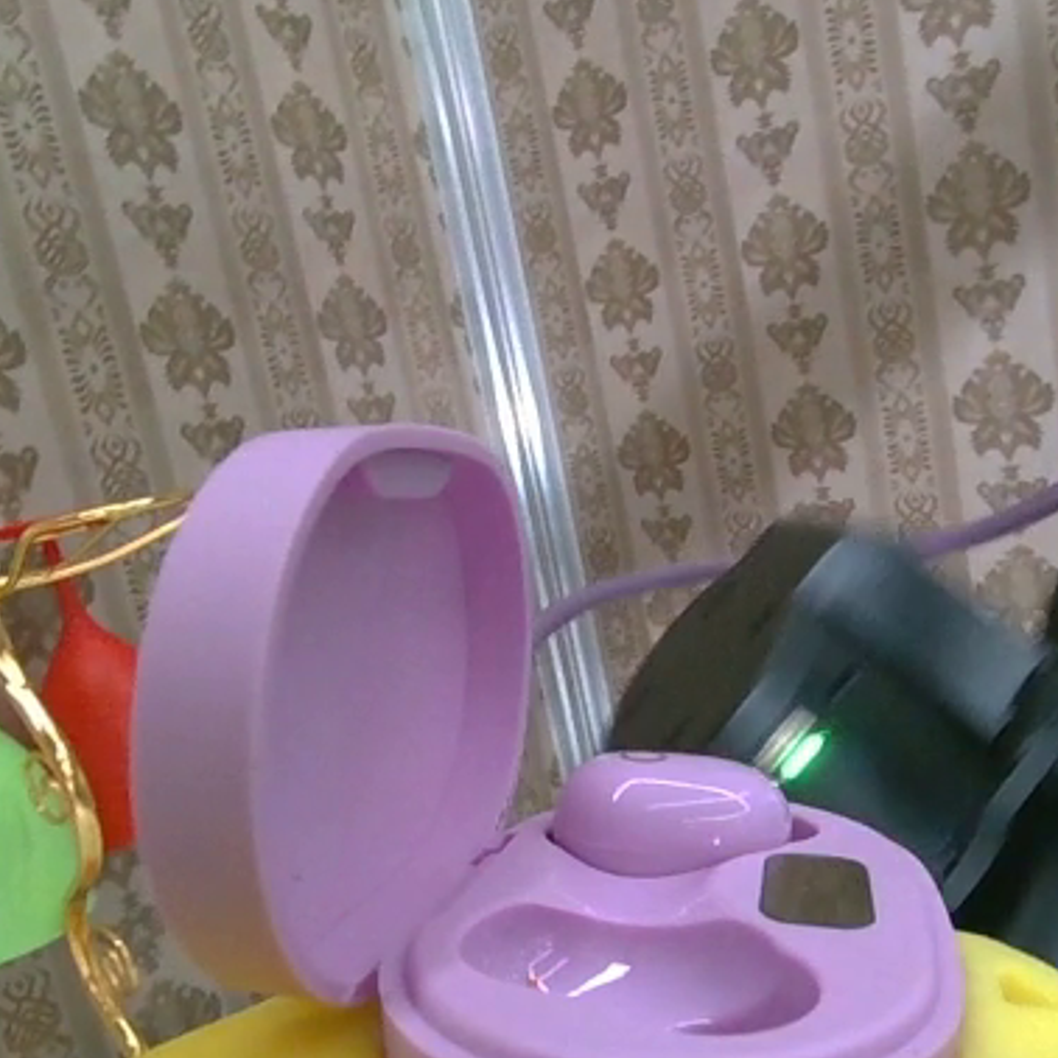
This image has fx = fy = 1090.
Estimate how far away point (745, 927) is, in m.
0.077
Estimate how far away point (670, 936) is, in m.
0.078
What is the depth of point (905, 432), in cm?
78.2
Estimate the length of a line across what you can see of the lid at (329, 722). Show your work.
Real size ~ 3.5 cm
Opposite edges: (312, 996), (348, 429)
Apparent size = sqrt((348 - 312)**2 + (996 - 429)**2) = 568 px
